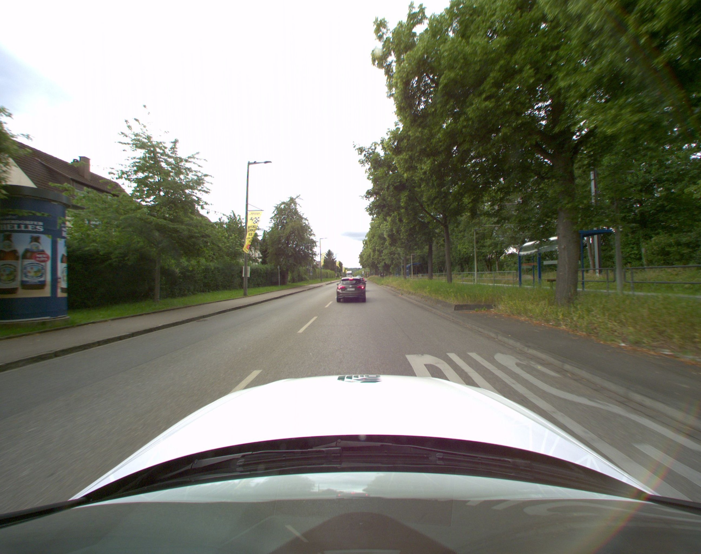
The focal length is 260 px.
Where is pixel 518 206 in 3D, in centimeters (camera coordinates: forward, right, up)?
(973, 605, 253)

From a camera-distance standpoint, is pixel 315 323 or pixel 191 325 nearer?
pixel 315 323

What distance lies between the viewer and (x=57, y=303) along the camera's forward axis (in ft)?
26.6

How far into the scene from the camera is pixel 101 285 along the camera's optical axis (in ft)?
41.9

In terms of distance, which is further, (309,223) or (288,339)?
(309,223)

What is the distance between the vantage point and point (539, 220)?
9.15 meters

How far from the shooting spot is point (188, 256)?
14.0 meters

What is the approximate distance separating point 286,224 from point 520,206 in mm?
33312

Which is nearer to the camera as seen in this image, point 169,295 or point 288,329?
point 288,329

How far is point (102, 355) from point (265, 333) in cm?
348

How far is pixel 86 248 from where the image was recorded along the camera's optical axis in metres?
12.1

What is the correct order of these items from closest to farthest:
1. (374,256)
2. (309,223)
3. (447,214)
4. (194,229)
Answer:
(194,229) → (447,214) → (309,223) → (374,256)

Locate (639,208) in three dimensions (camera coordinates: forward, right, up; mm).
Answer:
(18554, 20075, 4668)

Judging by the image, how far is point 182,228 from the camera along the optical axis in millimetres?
12024

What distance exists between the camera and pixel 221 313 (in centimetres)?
1253

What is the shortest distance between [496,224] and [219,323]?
39.6 feet

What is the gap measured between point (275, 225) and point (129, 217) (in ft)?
92.3

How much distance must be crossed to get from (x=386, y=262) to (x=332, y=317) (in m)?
38.2

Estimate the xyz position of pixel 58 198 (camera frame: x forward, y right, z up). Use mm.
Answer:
(8181, -9278, 2367)

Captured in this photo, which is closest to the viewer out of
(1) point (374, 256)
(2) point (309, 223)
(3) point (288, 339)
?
(3) point (288, 339)

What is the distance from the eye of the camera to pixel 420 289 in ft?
54.8

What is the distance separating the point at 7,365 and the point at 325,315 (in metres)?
7.88

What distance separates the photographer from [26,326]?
751cm
